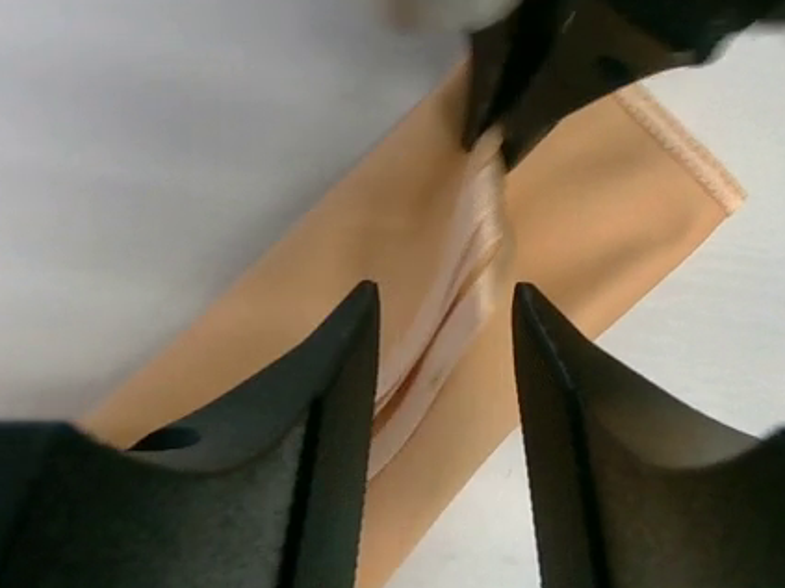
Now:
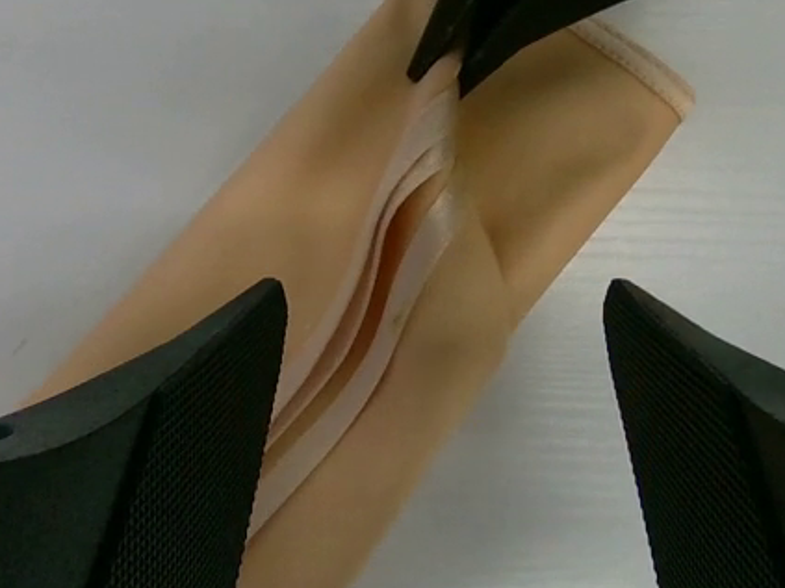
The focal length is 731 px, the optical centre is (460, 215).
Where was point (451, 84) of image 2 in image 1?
moved
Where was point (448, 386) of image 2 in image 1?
hidden
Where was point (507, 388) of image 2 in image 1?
hidden
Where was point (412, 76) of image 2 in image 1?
moved
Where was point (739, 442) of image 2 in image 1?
on the gripper
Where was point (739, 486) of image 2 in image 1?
on the gripper
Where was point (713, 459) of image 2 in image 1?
on the gripper
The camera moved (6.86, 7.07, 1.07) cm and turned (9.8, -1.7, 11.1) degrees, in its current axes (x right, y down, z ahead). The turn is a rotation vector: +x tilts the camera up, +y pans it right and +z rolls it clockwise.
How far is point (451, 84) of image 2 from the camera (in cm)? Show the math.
Match in image 1: it moved, so can't triangulate
Estimated depth ≈ 18.8 cm
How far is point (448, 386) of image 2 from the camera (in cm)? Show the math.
Match in image 1: hidden, so can't triangulate
Estimated depth ≈ 19.3 cm
